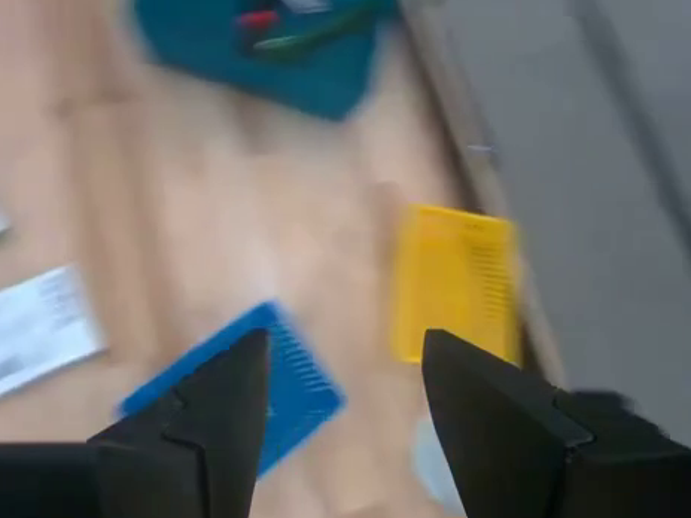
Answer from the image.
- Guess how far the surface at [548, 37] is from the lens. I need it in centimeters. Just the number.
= 165.4
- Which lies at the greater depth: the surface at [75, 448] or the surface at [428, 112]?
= surface at [428, 112]
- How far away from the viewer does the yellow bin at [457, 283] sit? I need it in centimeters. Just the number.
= 53.4
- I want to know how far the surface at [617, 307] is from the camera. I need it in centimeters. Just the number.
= 145.9
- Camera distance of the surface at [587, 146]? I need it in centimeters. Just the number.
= 158.9
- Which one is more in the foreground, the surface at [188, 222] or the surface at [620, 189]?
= surface at [188, 222]
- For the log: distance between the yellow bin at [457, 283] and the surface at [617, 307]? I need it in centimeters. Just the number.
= 114.1
